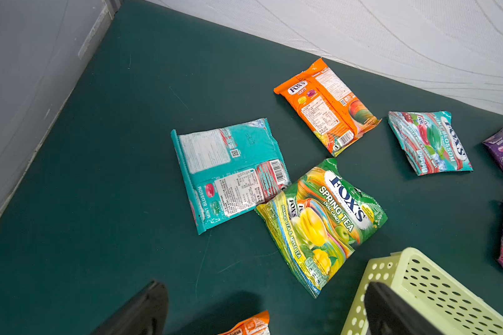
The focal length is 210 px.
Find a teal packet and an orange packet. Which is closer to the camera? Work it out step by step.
Teal packet: pixel (233, 170), depth ≈ 29.4 cm
Orange packet: pixel (333, 112), depth ≈ 38.0 cm
Compare the depths: 29.4 < 38.0
Closer to the camera: teal packet
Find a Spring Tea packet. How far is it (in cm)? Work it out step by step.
Pixel: (323, 216)
Edge pixels: (287, 187), (350, 255)
Size in pixels = √((350 − 287)² + (255 − 187)²) = 93 px
Real size ≈ 12.4 cm
Distance = focal length × real size ÷ size in pixels = 210 × 12.4 ÷ 93 = 28.0 cm
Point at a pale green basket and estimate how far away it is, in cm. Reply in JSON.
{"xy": [450, 307], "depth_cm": 27.5}
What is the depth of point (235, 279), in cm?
26.6
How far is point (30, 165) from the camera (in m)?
0.260
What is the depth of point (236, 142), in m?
0.312
